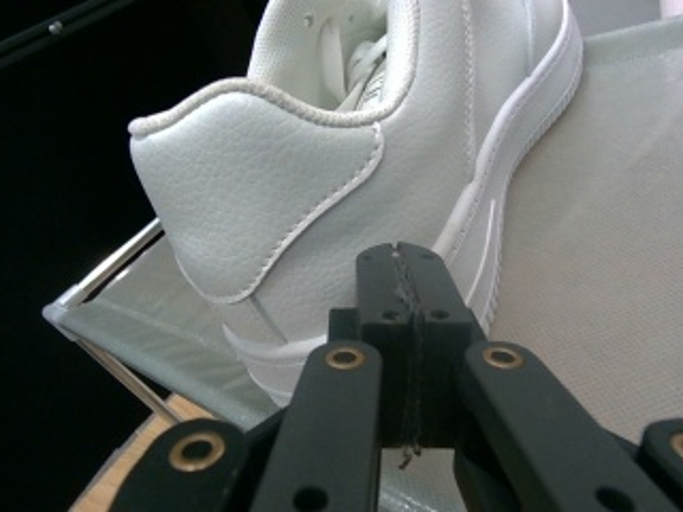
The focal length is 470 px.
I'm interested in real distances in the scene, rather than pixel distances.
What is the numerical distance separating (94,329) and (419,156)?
22.6 cm

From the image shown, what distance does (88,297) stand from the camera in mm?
318

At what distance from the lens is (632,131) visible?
186 mm

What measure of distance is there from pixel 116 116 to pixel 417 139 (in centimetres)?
114.4

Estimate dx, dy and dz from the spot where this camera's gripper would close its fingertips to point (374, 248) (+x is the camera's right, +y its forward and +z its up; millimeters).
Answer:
(-4, 3, 8)

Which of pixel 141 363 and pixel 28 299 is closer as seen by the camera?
pixel 141 363

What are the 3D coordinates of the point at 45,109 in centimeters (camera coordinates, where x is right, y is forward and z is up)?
(-61.9, 98.5, 30.7)

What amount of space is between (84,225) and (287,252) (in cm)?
111.4

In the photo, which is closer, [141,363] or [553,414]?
[553,414]

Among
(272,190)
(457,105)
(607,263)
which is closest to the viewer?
(272,190)

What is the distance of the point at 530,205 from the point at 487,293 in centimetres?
5.0

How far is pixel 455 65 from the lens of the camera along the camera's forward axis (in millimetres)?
127

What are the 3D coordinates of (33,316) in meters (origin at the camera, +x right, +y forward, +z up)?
(-0.669, 1.022, -0.132)

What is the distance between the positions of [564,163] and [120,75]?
1128 mm

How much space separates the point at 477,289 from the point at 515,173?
7.7cm

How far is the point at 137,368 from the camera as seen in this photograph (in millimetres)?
216

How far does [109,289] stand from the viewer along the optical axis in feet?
1.011

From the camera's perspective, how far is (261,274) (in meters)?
0.108

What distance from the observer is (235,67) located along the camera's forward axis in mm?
1282

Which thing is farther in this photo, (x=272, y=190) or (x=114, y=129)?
(x=114, y=129)

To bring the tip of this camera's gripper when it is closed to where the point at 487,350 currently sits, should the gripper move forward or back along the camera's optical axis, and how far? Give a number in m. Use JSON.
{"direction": "back", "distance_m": 0.040}

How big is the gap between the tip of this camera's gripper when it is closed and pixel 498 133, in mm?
84

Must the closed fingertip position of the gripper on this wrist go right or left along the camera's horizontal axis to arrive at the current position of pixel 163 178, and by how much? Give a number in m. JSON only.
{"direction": "left", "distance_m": 0.049}

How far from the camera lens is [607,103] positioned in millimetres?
206

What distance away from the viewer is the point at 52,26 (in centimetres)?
95.9

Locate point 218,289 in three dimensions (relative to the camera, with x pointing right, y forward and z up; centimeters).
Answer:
(-3.0, 11.5, -0.8)

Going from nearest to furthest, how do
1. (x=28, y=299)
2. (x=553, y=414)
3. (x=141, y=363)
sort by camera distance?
(x=553, y=414) < (x=141, y=363) < (x=28, y=299)
